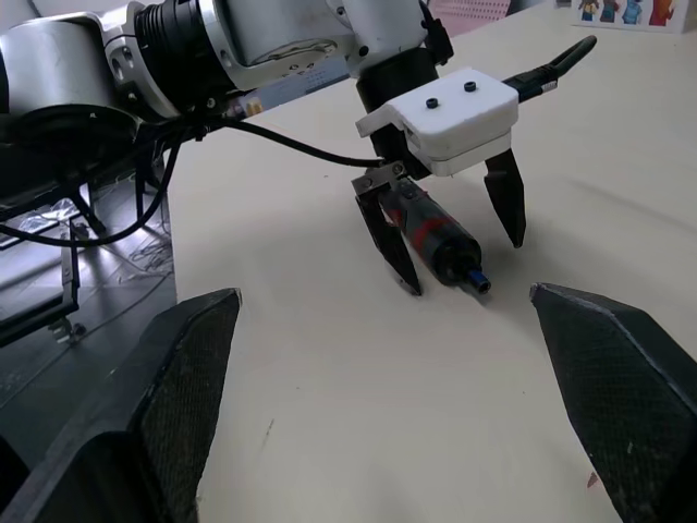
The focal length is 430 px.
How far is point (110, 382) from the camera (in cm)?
6.1
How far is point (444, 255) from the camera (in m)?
0.284
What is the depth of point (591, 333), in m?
0.079
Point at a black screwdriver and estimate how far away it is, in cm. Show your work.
Location: (447, 247)
Opposite edges: (420, 255), (457, 223)
Size in pixels = sqrt((457 - 420)^2 + (255 - 223)^2) = 49 px
Actual size: about 3.3 cm
Distance from the camera = focal length * actual size / size in pixels = 430 * 3.3 / 49 = 29.0 cm
